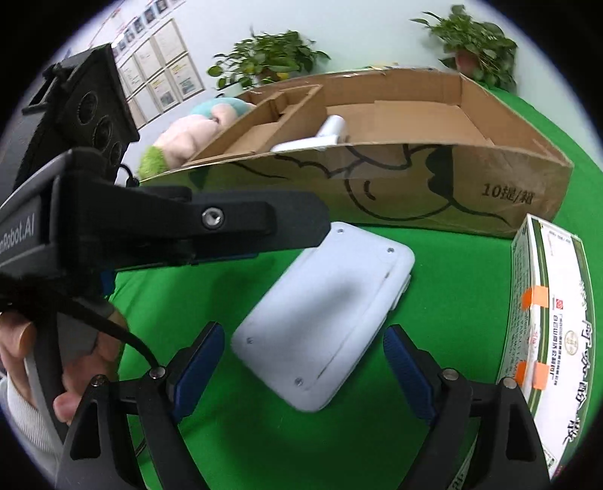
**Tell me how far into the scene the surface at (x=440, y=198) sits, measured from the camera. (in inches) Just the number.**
5.1

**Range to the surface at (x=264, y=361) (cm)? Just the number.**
10.7

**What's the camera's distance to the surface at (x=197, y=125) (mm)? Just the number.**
214

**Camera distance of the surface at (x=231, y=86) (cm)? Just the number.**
56.7

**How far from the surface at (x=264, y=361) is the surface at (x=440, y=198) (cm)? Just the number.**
14.5

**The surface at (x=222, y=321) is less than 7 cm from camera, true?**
no

